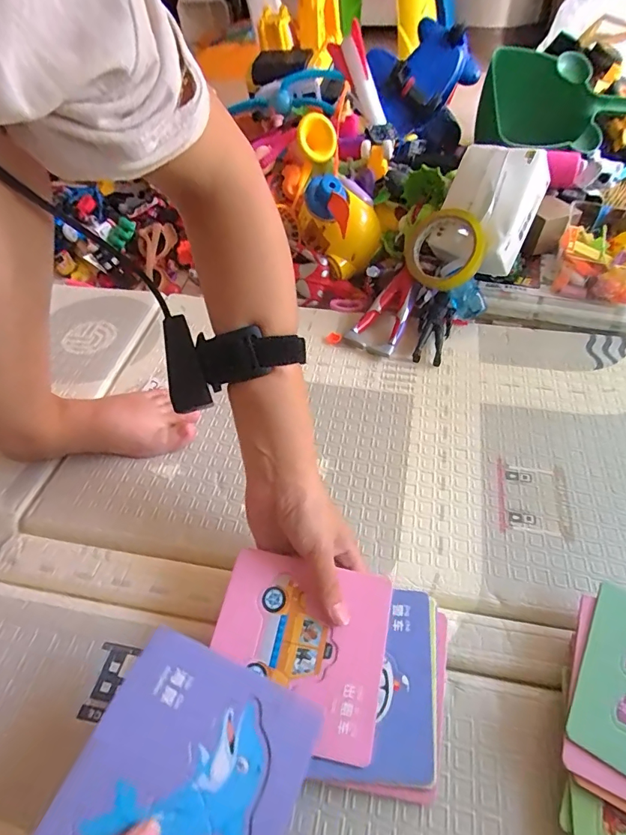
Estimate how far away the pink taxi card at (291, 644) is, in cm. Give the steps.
Edge pixels: (355, 571), (317, 759)
Actual size ≈ 14.0 cm
Size in pixels = √((355 - 317)² + (759 - 571)²) = 192 px
Focal length ≈ 420 px
Distance = focal length · actual size / size in pixels = 420 · 14.0 / 192 = 30.6 cm
